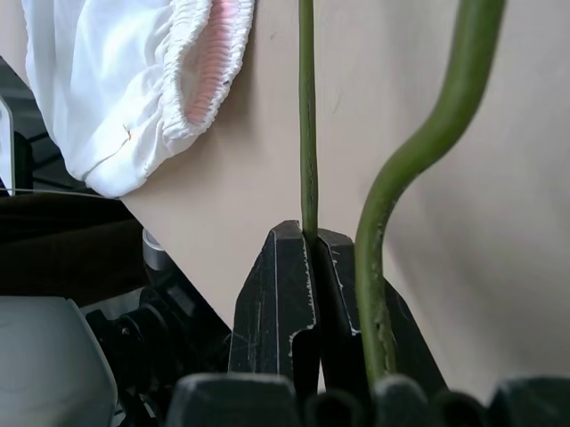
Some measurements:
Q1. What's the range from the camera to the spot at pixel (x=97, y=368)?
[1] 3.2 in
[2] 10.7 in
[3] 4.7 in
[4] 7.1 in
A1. [2]

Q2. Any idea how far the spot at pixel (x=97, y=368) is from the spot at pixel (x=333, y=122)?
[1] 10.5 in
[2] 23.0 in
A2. [1]

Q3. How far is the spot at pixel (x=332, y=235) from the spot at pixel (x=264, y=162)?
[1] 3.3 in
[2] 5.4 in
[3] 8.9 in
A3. [1]

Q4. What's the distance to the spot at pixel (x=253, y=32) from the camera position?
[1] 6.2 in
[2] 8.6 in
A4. [1]

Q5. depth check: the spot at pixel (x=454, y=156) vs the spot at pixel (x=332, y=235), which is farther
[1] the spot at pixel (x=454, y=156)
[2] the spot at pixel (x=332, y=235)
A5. [1]

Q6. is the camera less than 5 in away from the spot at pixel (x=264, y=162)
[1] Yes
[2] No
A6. [2]

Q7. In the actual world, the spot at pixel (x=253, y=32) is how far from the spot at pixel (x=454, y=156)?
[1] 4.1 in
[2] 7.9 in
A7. [1]

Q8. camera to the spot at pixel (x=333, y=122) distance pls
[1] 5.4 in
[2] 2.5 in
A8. [1]

